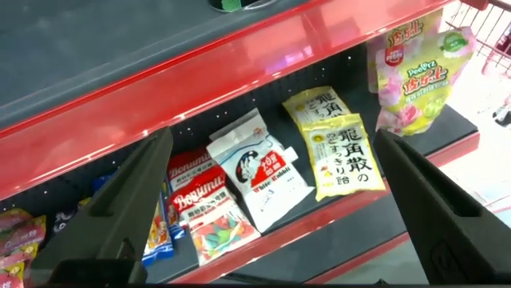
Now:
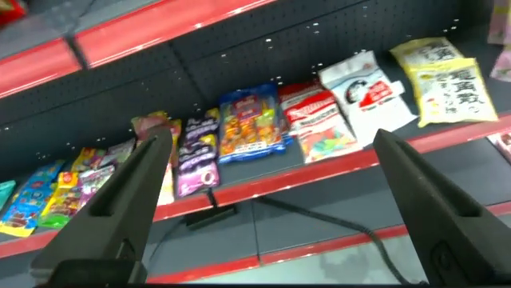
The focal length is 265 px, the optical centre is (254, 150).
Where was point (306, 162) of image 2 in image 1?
[200, 261]
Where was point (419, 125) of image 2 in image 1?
[316, 198]
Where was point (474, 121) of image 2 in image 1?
[365, 190]
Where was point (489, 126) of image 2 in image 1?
[379, 191]
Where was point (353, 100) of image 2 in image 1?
[244, 178]
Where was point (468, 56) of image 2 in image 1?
[353, 111]
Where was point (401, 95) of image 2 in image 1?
[295, 163]
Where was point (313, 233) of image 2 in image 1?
out of view
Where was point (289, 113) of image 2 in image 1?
[176, 200]
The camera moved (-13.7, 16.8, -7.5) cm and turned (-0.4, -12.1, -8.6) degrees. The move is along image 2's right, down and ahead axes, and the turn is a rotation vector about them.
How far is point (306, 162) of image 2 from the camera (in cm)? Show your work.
Same point in image 1: (200, 261)
Lens distortion: small
With the camera's turn undone = (200, 261) rotated by (0.4, 12.1, 8.6) degrees = (241, 251)
Disparity in y = 251 - 162 = 89 px
Pixels from centre = 251 - 150 = 101 px
Depth = (focal length · move down - pixels from centre · move ahead) / disparity = (265 · 16.8 - 101 · (-7.5)) / 89 = (4452 - (-757.5)) / 89 = 5209.5 / 89 = 58.5 cm
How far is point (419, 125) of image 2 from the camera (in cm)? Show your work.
Same point in image 1: (316, 198)
Lens distortion: small
With the camera's turn undone = (316, 198) rotated by (0.4, 12.1, 8.6) degrees = (370, 213)
Disparity in y = 213 - 125 = 88 px
Pixels from centre = 213 - 150 = 63 px
Depth = (focal length · move down - pixels from centre · move ahead) / disparity = (265 · 16.8 - 63 · (-7.5)) / 88 = (4452 - (-472.5)) / 88 = 4924.5 / 88 = 56.0 cm
